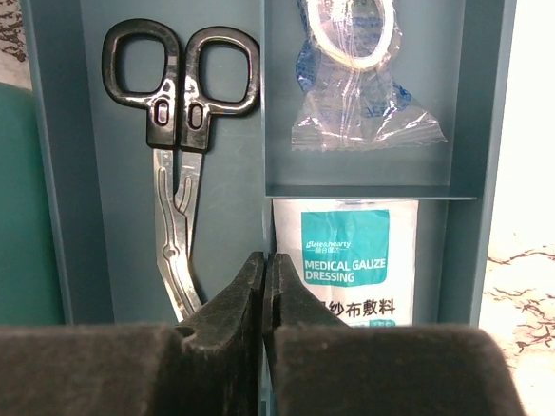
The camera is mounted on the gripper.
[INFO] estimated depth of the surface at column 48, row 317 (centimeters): 13
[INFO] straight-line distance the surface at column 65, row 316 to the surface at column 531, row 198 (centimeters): 19
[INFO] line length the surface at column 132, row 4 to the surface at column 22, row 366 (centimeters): 15
